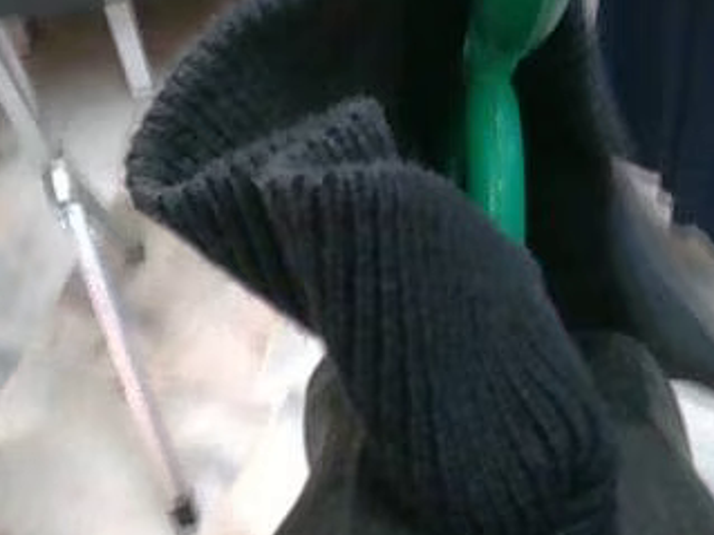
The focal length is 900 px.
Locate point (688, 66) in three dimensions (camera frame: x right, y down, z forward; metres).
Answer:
(0.304, -0.184, 0.825)

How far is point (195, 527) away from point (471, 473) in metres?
0.877

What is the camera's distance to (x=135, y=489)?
92.0cm

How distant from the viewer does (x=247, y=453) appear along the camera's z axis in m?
0.936

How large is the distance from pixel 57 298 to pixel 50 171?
34.5cm

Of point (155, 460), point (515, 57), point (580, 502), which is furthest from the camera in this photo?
point (155, 460)

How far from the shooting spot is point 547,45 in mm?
80

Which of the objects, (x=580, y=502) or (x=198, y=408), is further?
(x=198, y=408)

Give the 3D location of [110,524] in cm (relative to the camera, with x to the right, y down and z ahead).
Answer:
(-24.4, 25.6, 89.4)

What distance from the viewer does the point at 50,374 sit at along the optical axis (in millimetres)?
1040

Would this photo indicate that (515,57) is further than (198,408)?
No

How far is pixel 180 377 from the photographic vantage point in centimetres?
101.7

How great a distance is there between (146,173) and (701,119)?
2.831 feet

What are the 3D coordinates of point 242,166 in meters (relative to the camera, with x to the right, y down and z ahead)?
(-0.008, -0.007, 0.066)

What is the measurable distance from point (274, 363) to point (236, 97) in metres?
0.953

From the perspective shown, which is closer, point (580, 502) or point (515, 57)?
point (580, 502)

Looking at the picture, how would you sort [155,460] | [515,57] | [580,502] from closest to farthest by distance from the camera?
1. [580,502]
2. [515,57]
3. [155,460]

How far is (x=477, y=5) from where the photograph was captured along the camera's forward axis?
79mm

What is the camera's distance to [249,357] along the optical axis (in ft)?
3.373

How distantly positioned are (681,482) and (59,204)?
825 mm

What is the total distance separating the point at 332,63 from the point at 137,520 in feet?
2.901

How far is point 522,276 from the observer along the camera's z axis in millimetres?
63

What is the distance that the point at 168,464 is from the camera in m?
0.872
